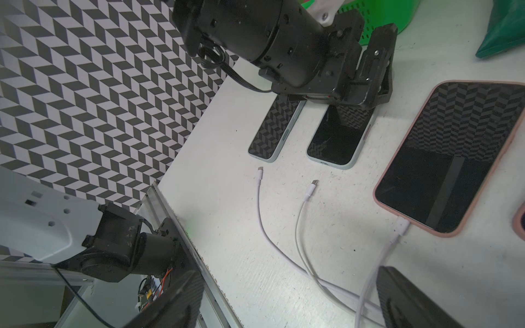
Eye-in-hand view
**Question:** what correction lines the end effector up with the pink-cased phone located at column 448, row 159? horizontal and vertical
[mm]
**Answer:** right by 165 millimeters / up by 19 millimeters

**Question:** How far forward of the tool tip is the pink-cased phone located at column 448, row 159, along the tool axis (mm)?
**Answer:** approx. 96 millimeters

